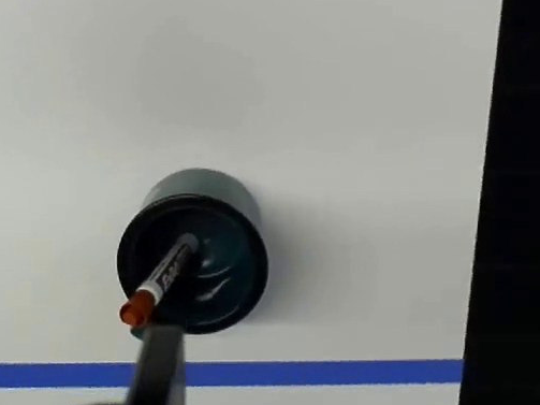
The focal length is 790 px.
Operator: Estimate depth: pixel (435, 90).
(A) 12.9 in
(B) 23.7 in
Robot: B
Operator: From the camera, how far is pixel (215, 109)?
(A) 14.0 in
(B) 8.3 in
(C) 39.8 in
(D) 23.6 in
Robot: D
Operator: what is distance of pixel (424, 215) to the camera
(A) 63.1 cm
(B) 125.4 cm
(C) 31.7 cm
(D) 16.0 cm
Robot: A
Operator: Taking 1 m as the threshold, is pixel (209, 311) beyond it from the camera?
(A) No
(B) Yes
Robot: A
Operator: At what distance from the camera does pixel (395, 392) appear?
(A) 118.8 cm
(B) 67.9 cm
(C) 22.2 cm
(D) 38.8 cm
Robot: B
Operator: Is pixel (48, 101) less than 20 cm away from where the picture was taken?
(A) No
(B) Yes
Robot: A
